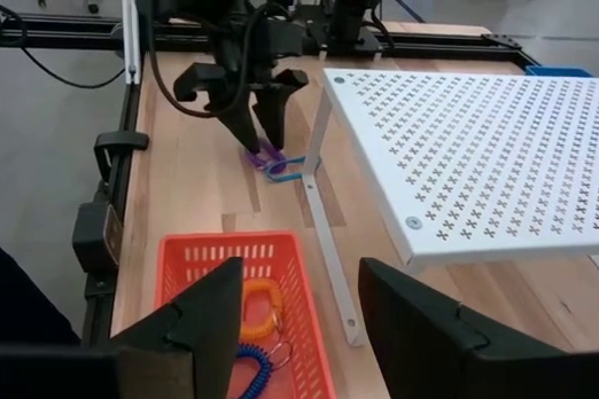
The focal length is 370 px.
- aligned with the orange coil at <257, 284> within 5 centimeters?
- No
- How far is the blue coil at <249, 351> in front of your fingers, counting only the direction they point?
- 13.6 centimeters
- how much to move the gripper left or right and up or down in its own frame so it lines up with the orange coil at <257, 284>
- Left by 1.8 centimeters / down by 12.1 centimeters
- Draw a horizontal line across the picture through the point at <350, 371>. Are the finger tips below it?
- No
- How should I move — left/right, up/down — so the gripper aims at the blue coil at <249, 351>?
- Left by 2.4 centimeters / down by 15.0 centimeters
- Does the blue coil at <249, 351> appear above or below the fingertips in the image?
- Below
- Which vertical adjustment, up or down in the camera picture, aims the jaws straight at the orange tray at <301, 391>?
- Down
